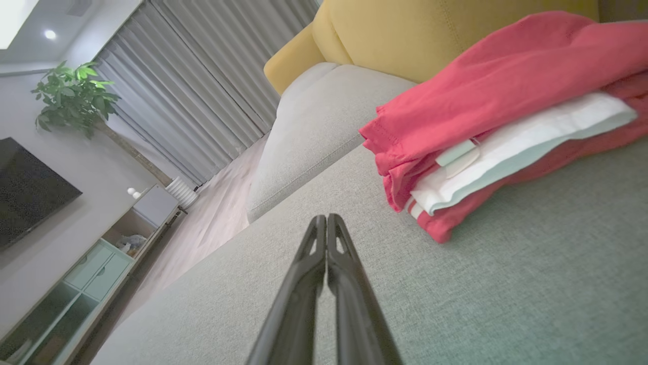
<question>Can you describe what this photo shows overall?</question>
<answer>This is a tilted view of a living room, seen from just above a sofa with grey seat cushions and a yellow back and arm. Folded red and white fabric rests on the seat, and a dark gripper points in from the bottom edge. In the background are grey curtains, a leafy green plant, a low cabinet and a dark screen on the wall.</answer>
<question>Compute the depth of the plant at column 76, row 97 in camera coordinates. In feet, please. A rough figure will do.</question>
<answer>8</answer>
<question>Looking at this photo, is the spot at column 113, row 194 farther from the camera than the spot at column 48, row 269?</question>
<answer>yes</answer>
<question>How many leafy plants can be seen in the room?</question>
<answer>Just one.</answer>
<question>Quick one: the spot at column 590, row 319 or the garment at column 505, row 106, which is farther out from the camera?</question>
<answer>garment at column 505, row 106</answer>
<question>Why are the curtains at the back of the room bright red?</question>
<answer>The curtains are actually grey, not red.</answer>
